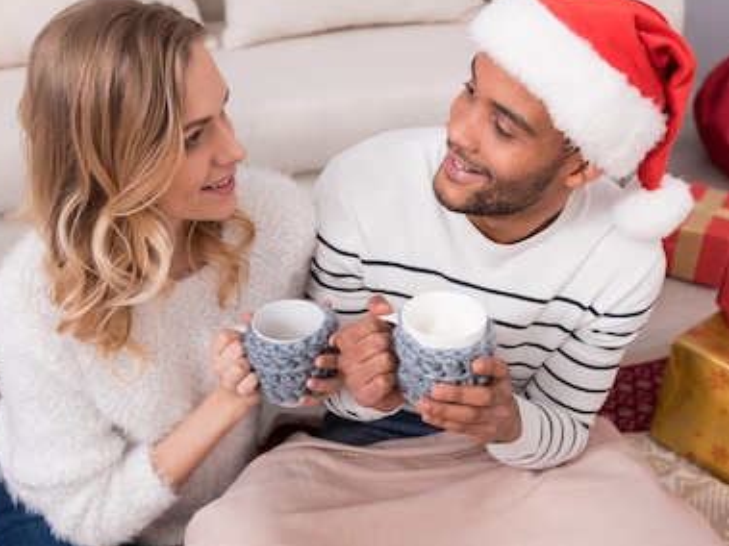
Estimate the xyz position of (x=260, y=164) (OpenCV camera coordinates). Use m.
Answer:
(-0.22, -0.23, 2.04)

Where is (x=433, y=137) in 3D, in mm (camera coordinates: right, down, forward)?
(99, -193, 1332)

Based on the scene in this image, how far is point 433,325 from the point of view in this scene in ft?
3.49

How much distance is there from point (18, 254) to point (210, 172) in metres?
0.26

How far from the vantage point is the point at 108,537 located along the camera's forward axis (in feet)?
4.07

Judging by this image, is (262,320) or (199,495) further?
(199,495)

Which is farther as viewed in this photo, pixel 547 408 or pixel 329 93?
pixel 329 93

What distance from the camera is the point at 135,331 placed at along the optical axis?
120 centimetres

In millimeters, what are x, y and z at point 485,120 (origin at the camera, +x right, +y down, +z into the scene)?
(152, -191, 1167)

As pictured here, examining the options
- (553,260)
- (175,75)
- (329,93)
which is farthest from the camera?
(329,93)

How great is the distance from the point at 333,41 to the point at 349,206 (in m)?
1.09

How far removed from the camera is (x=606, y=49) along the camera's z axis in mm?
1097

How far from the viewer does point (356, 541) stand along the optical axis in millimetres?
1182

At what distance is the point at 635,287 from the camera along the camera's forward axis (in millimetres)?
1265

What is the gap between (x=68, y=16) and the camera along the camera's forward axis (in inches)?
41.9

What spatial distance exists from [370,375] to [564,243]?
0.37 meters

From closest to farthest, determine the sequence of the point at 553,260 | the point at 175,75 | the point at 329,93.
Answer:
the point at 175,75 < the point at 553,260 < the point at 329,93

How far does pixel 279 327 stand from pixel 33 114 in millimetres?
371

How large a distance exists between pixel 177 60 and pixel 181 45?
28 millimetres

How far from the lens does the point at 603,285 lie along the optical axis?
1.28 metres

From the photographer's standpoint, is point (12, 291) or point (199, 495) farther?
point (199, 495)

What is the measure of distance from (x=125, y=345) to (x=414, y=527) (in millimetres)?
442

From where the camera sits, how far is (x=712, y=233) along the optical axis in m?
2.19
